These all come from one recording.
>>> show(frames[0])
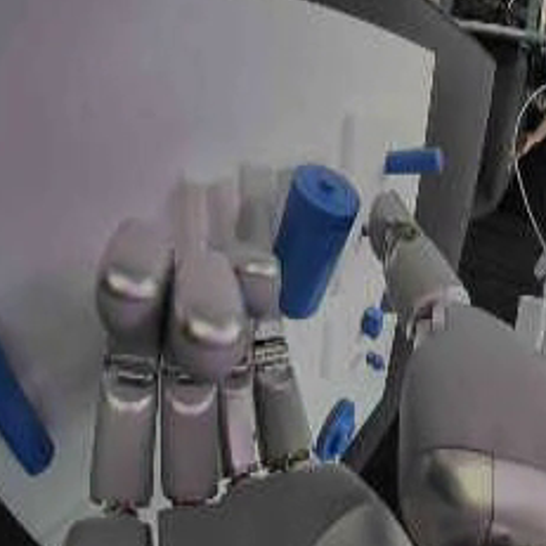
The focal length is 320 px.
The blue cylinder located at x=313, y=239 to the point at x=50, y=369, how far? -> 12.2 cm
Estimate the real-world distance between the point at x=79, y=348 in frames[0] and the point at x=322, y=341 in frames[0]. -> 18.2 cm
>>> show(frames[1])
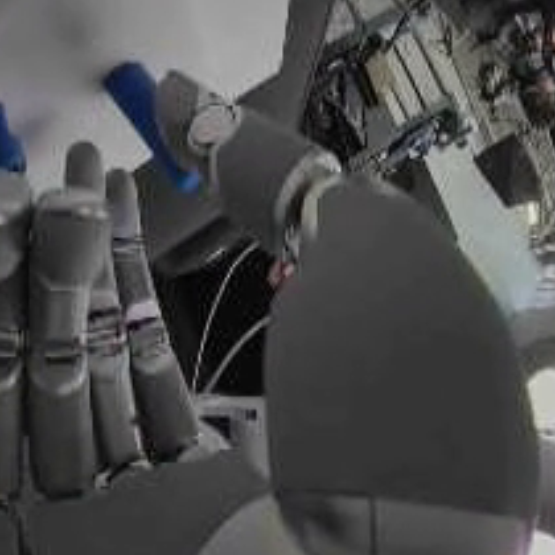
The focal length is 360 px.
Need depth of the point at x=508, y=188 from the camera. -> 289.3 cm
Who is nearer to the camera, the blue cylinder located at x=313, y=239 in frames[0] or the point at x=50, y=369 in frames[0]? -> the point at x=50, y=369 in frames[0]
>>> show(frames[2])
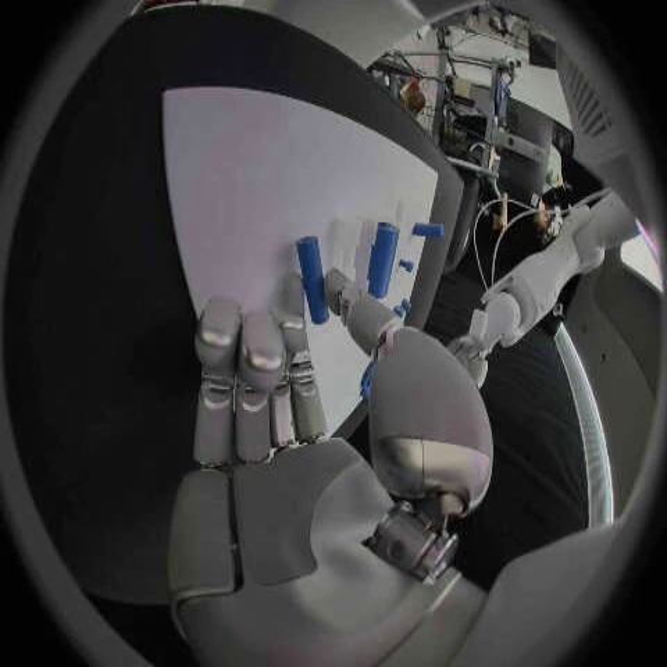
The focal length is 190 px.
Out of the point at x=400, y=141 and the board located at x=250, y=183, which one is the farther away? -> the point at x=400, y=141
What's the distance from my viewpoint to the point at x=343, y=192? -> 13.6 cm
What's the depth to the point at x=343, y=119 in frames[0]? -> 18.8 cm
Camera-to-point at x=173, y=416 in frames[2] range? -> 10.4 cm
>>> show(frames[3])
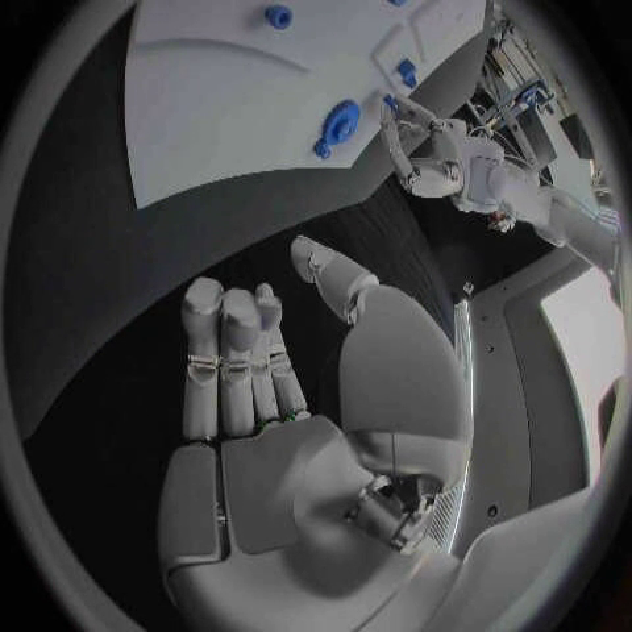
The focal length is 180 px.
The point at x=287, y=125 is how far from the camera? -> 15.4 cm
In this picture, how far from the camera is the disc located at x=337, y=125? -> 18.3 cm
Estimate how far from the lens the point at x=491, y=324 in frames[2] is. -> 28.5 cm
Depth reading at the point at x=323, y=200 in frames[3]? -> 44.4 cm
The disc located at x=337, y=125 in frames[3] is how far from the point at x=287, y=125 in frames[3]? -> 7.6 cm
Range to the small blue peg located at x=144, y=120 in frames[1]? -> 11.2 cm
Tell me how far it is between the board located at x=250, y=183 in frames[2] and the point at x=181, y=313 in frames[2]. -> 7.2 cm
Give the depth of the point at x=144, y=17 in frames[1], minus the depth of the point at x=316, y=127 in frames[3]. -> -7.8 cm
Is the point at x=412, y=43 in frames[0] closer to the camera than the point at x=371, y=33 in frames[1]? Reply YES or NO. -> YES
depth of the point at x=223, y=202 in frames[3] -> 19.9 cm
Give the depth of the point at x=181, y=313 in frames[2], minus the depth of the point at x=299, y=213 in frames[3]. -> -32.4 cm
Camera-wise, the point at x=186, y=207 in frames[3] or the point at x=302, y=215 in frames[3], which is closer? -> the point at x=186, y=207 in frames[3]
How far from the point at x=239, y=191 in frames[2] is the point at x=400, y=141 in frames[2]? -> 18.8 cm
